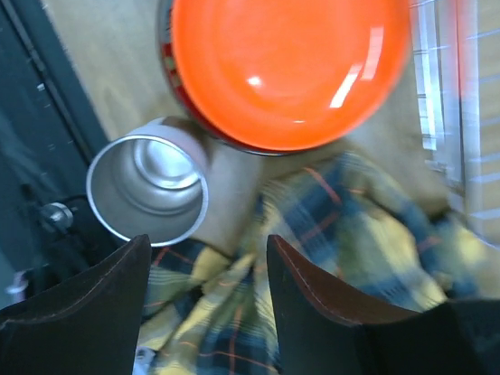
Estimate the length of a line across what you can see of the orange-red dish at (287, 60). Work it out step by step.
Physical size: about 14.5 cm
Opposite edges: (177, 64), (403, 64)
Size in the image = 403 - 177 = 226 px
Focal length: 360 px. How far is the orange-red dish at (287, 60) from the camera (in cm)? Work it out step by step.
Distance = focal length * physical size / size in the image = 360 * 14.5 / 226 = 23.1 cm
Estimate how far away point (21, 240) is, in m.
0.34
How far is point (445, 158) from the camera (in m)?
0.29
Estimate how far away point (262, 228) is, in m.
0.24
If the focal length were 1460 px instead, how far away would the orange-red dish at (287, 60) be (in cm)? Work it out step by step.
Distance = focal length * physical size / size in the image = 1460 * 14.5 / 226 = 93.7 cm
